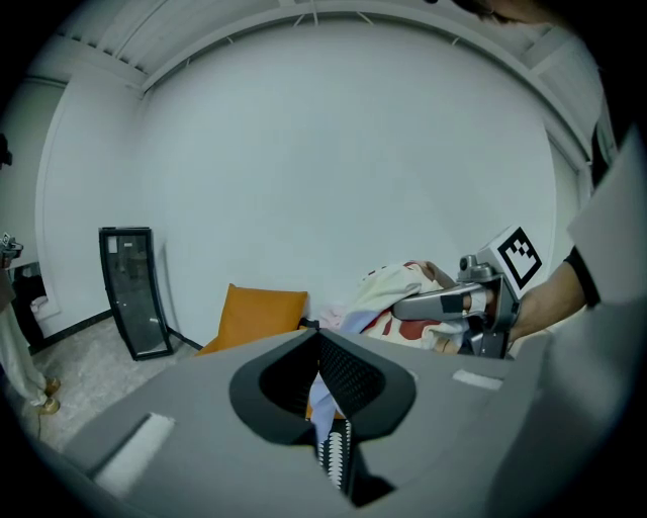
- estimated depth of the surface at column 361, row 219: 62 centimetres
- the surface at column 330, row 294 distance to camera: 70 centimetres
- d(the surface at column 366, row 222, the surface at column 250, row 246): 57 centimetres
- the surface at column 316, row 179 z-depth: 63 centimetres
- the surface at column 366, row 222 camera depth: 62 centimetres
